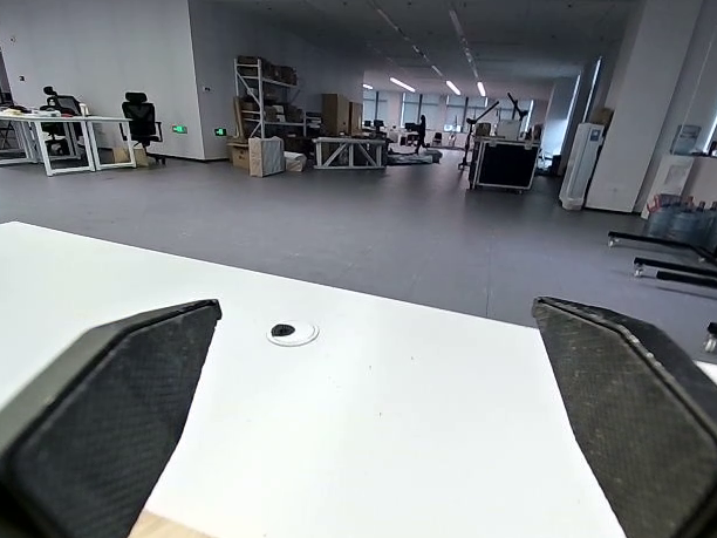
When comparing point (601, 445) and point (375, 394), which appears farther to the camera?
point (375, 394)

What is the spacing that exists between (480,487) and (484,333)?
0.718ft

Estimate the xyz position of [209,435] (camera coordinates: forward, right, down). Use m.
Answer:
(0.277, -0.118, 0.132)

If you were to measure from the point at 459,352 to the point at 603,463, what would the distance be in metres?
0.345

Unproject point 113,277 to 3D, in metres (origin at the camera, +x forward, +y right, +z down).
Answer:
(0.531, -0.359, 0.013)

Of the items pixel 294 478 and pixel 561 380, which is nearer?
pixel 561 380

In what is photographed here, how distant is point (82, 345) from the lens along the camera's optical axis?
64 millimetres

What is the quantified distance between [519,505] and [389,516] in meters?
0.092

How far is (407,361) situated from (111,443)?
34.0 centimetres

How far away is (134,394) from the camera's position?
6.6cm

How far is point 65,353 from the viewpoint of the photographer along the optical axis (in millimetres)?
63

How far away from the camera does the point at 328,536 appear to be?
21.1 centimetres

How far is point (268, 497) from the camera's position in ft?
0.764

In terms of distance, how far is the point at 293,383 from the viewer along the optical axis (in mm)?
338

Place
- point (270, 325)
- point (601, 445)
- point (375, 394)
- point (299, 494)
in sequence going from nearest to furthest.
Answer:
point (601, 445), point (299, 494), point (375, 394), point (270, 325)

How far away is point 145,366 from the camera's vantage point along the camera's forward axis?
0.069m

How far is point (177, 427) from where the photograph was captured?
80 millimetres

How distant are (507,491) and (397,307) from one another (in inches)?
10.81

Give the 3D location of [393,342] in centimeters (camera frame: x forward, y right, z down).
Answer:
(41.1, 4.1, 8.7)

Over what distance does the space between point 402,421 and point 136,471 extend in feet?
0.872

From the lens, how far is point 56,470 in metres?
0.051

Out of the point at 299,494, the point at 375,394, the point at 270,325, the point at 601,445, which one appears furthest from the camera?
the point at 270,325
